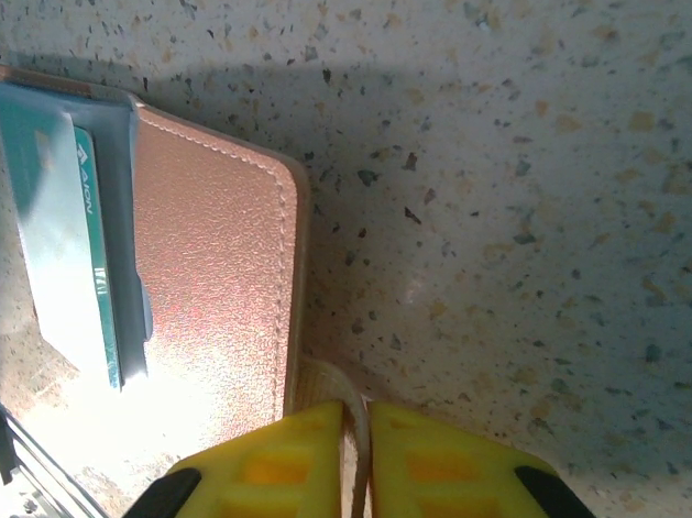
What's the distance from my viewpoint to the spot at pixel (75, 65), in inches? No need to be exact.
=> 5
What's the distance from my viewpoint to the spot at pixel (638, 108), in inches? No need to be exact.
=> 2
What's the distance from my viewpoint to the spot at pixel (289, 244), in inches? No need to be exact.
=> 3
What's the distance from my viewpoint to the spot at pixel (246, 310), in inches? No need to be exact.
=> 4
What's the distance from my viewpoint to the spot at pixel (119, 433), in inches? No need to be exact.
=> 8
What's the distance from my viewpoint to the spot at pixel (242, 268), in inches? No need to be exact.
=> 4
